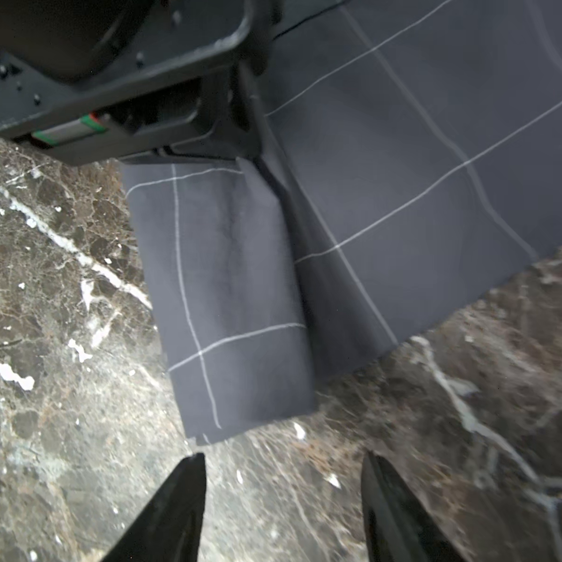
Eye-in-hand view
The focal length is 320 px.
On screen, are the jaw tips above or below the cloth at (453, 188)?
In the image, the jaw tips are below the cloth at (453, 188).
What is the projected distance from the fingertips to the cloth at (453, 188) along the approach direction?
It's 12.5 cm.
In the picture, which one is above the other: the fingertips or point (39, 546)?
The fingertips appear above point (39, 546) in the picture.
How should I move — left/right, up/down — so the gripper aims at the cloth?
10.0 cm to the right and 5.4 cm up to line up with the cloth.
